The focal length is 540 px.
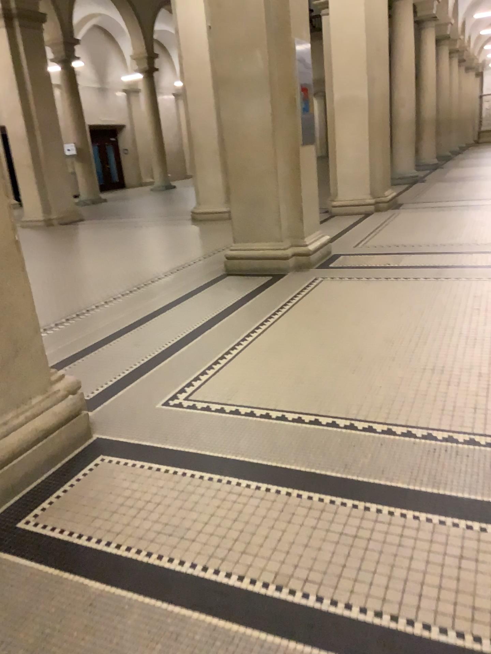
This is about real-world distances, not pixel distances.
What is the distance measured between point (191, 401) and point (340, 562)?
1.33 meters

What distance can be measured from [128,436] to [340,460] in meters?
0.97

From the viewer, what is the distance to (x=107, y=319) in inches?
170

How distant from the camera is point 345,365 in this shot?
3.00 meters

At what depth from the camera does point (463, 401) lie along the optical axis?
2459mm

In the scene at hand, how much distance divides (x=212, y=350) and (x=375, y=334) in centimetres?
104

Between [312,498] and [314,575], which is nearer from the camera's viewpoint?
[314,575]

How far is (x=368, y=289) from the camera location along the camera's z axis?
442 centimetres

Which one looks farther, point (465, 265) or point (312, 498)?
point (465, 265)

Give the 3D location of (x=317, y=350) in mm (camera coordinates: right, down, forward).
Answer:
(438, 182, 3268)

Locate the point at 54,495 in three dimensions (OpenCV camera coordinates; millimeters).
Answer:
(-732, 675, 2082)

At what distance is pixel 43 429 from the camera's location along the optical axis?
2.24 m

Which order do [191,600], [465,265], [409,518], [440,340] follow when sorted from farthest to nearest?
[465,265] → [440,340] → [409,518] → [191,600]

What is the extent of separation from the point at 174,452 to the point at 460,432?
1.19 metres

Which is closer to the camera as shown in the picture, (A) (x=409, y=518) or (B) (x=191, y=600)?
(B) (x=191, y=600)

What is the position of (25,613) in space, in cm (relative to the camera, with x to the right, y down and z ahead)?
(-62, 83, 153)

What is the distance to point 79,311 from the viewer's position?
457cm

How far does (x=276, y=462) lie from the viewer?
216 centimetres

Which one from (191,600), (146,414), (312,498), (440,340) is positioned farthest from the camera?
(440,340)

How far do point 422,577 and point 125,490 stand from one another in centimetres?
110

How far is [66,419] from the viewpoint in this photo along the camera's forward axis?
2.36 meters

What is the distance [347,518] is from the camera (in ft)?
5.84

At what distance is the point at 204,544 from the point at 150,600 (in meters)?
0.25
